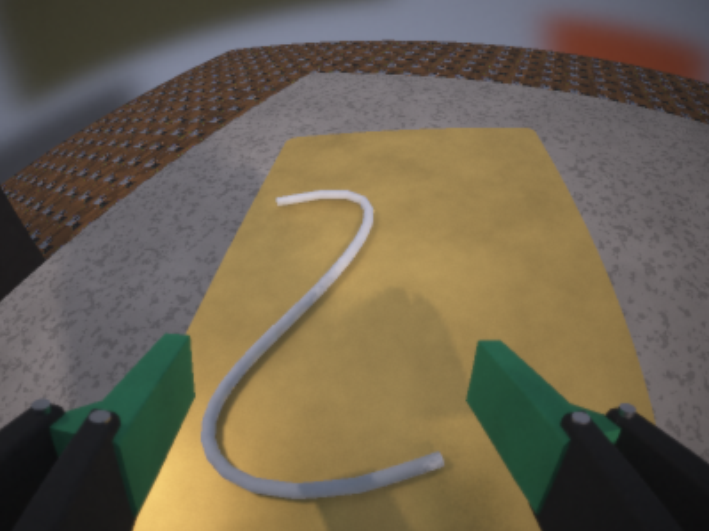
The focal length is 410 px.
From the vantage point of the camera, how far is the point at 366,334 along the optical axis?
19.8 centimetres

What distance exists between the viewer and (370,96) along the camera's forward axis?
17.29 inches

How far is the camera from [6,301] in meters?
0.25

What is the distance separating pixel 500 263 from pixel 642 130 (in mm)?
262

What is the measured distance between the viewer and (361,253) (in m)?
0.24

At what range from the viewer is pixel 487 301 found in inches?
8.05

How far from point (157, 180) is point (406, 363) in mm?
300

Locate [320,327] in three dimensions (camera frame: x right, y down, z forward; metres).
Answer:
(-0.017, 0.031, 0.205)

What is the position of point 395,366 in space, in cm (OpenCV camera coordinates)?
(1.9, 4.6, 18.3)

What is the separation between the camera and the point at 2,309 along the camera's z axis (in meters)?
0.24

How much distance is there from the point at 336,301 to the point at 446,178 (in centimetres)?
13.5

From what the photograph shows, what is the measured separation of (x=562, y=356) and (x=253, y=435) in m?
0.14

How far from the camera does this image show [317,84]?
501mm

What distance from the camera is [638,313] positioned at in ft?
0.60

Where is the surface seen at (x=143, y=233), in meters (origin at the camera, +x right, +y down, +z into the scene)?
(-0.163, -0.024, 0.290)

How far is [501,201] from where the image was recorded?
0.869 feet

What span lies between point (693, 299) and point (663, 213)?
8.1 cm

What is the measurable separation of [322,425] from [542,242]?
0.16m
